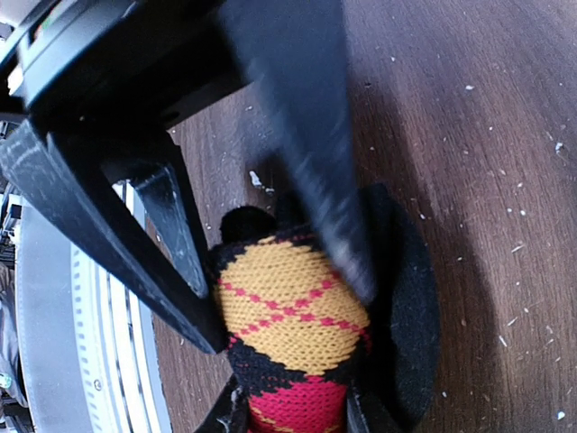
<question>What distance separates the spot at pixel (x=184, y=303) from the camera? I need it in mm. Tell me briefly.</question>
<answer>73 mm.</answer>
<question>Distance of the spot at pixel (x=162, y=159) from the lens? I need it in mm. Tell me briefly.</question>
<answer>Looks like 97 mm.</answer>
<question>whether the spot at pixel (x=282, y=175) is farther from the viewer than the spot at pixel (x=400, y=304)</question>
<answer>yes</answer>
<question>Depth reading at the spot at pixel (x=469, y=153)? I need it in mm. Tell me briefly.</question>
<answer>93 mm or so.</answer>
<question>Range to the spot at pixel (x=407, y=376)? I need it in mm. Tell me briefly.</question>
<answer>68 mm or so.</answer>
